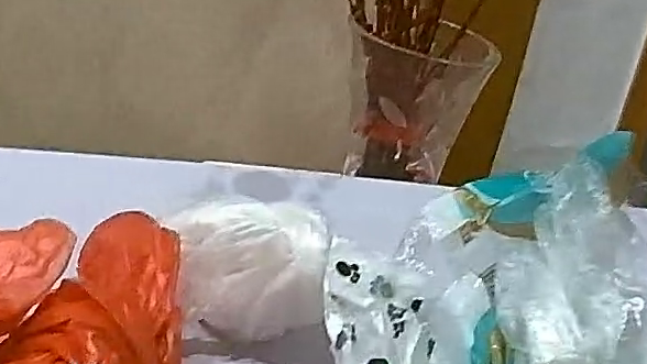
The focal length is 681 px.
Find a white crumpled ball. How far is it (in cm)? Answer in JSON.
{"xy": [248, 268], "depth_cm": 25.8}
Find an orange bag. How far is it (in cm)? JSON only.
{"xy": [11, 352], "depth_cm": 18.5}
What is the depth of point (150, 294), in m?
0.237
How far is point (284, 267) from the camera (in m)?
0.255
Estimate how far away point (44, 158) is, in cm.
39.2
